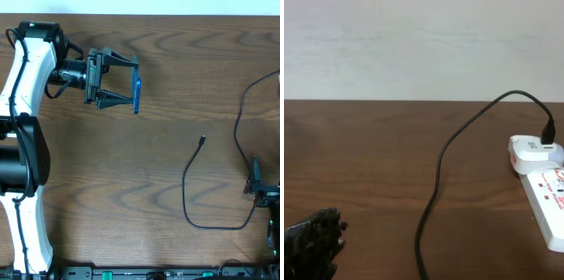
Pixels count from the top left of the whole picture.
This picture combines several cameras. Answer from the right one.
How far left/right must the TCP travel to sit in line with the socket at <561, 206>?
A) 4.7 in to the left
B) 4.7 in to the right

B)

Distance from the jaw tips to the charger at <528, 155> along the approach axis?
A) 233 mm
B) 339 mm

A)

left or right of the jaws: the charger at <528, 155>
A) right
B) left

A)

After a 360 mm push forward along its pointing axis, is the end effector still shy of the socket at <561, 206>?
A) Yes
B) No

B)

